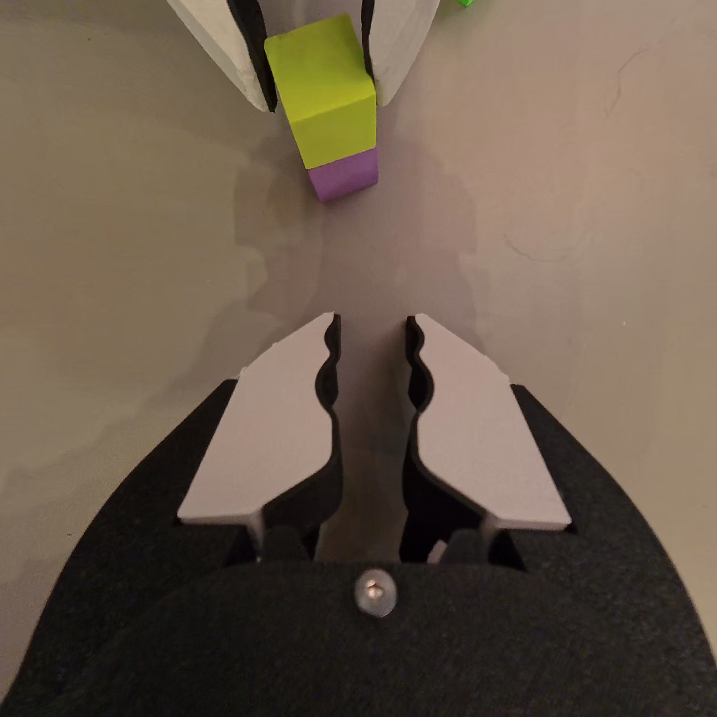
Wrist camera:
sensor-to-purple cube at (x=346, y=179) distance = 13.5 cm
depth diff the surface at (x=502, y=34) - the surface at (x=209, y=496) = 7.5 cm
Distance (the purple cube at (x=346, y=179), the surface at (x=385, y=273)) = 3.9 cm
more remote of the surface at (x=333, y=390) and the surface at (x=327, y=292) = the surface at (x=327, y=292)
viewer distance to the surface at (x=385, y=273) = 14.7 cm
the surface at (x=314, y=417) camera depth = 8.4 cm
